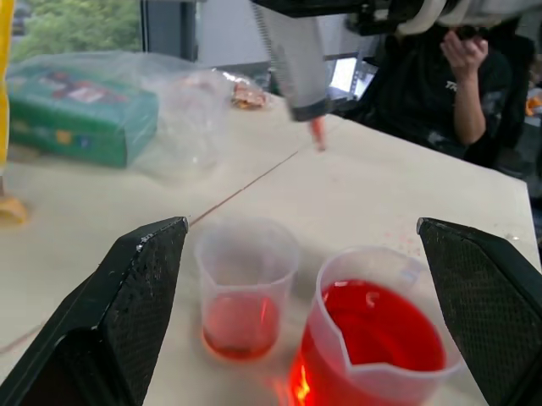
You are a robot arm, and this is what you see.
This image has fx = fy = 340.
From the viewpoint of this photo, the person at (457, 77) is 95.5 centimeters away.
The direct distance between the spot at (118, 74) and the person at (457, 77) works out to 91.5 centimeters.
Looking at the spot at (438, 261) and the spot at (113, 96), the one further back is the spot at (113, 96).
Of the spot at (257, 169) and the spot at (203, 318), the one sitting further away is the spot at (257, 169).
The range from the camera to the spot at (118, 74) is 48.8 centimeters.
